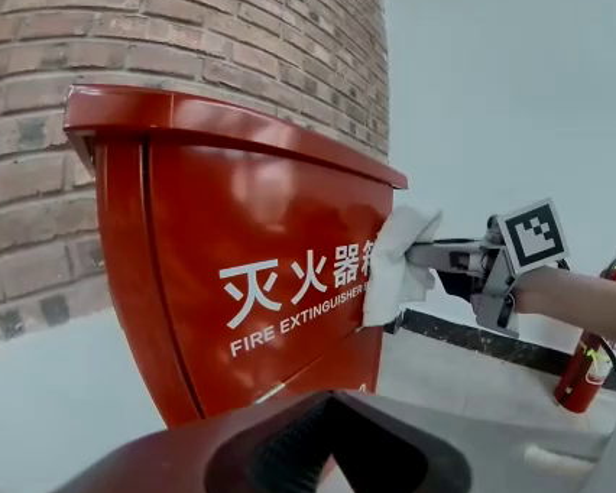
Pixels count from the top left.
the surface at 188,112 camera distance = 10.1 cm
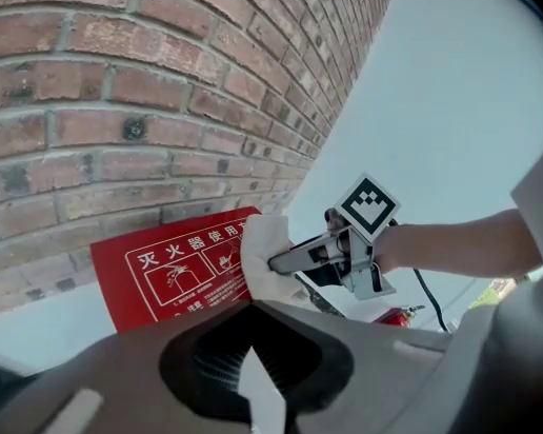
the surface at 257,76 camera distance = 26.7 cm
